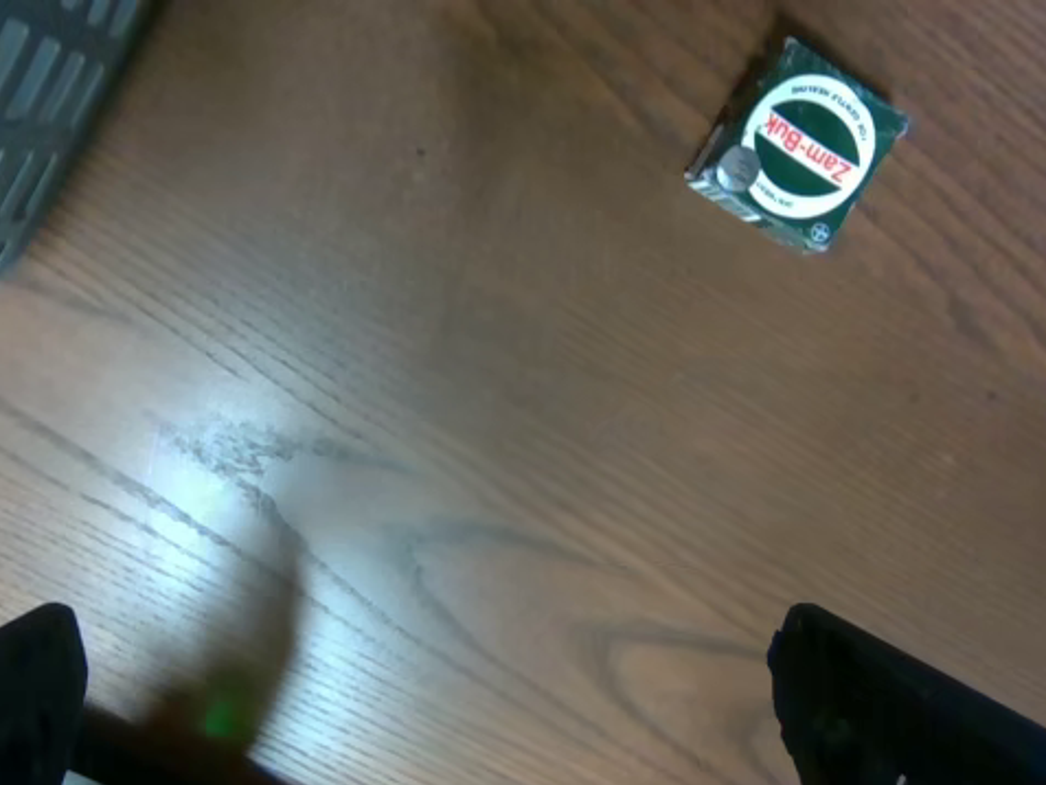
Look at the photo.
Operator: If the left and right halves of the photo were swapped, would the green tin at <803, 134> end up in the left half?
Robot: yes
Operator: Is a small leftward camera yaw a good way to centre the green tin at <803, 134>?
Robot: no
